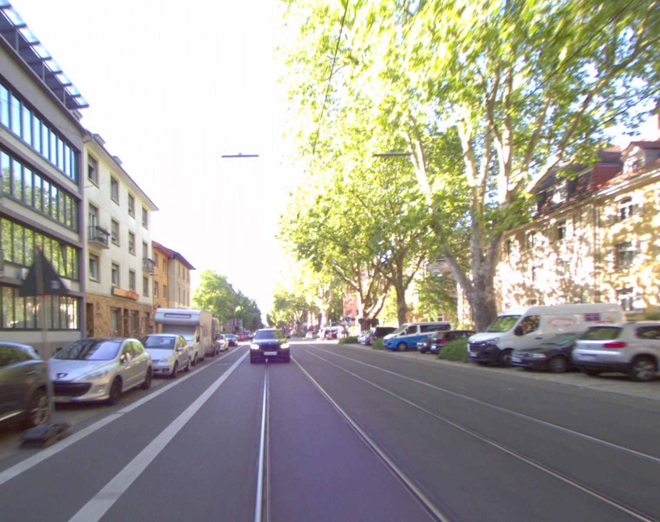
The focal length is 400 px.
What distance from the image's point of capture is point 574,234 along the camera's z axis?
3284 cm

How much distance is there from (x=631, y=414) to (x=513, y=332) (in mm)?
7782

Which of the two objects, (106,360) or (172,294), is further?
(172,294)

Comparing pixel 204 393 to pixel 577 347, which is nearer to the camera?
pixel 204 393

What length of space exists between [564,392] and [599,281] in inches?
883

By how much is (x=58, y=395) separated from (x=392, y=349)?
24453mm

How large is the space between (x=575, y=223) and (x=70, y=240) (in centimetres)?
3378

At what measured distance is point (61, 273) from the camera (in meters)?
19.6

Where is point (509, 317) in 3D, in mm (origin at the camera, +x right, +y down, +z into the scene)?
(7063, 2433, 17395)

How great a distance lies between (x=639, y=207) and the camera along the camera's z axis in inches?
1117

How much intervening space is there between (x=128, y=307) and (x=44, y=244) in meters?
11.0

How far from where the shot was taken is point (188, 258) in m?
44.5

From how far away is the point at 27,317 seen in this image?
16191 mm

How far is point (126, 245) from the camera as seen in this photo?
1151 inches

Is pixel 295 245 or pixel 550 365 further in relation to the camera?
pixel 295 245

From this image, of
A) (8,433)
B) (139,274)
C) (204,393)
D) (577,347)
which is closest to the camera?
(8,433)

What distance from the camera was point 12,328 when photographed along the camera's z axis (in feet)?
48.1

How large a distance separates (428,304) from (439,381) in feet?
132

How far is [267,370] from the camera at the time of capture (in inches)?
634

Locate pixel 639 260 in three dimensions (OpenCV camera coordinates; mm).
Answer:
(18267, 366, 27839)

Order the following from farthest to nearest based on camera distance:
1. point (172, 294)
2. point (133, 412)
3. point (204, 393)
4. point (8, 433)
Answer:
point (172, 294) → point (204, 393) → point (133, 412) → point (8, 433)

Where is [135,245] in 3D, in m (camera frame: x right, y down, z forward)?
(-16.24, -1.35, 31.47)

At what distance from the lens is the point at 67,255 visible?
20359 mm
